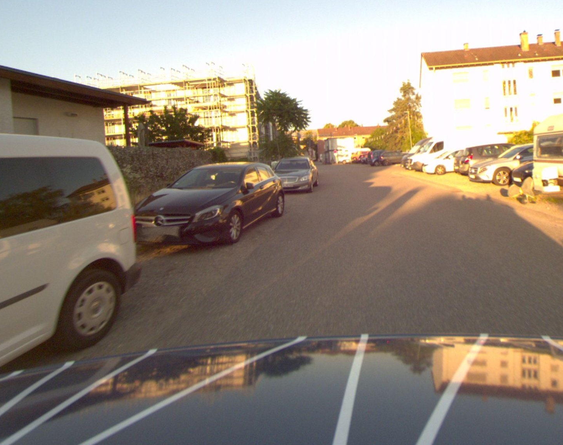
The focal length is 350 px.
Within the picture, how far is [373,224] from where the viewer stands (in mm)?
8161

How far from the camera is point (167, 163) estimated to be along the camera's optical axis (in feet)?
46.1

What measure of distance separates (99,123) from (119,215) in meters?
11.0

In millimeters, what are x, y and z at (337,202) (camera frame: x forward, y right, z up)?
(12200, 1994, 669)

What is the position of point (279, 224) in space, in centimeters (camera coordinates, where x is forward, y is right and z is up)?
(915, 5, -2)

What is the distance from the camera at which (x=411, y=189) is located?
1462cm

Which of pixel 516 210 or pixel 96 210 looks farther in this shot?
pixel 516 210

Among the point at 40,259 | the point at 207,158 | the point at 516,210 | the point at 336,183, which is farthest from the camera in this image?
the point at 336,183

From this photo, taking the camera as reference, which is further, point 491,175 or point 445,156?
point 445,156

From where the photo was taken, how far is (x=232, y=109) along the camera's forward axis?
48.0 meters

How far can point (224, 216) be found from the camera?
6657 millimetres

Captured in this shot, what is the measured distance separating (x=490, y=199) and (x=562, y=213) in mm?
3028

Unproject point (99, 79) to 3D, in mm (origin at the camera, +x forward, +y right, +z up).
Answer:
(49573, -22611, 18644)

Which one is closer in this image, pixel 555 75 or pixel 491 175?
pixel 491 175

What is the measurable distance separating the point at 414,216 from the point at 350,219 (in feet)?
5.42

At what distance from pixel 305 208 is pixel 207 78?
3906 cm

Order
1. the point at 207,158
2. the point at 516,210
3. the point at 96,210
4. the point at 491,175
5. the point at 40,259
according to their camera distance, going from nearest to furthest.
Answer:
the point at 40,259
the point at 96,210
the point at 516,210
the point at 491,175
the point at 207,158

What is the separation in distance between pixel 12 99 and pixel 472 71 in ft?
113

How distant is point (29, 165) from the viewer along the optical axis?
10.7 ft

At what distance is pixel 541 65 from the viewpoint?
28.2m

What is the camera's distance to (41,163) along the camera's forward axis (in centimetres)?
335

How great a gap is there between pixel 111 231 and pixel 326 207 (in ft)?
26.4

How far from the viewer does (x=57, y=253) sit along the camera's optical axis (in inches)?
131
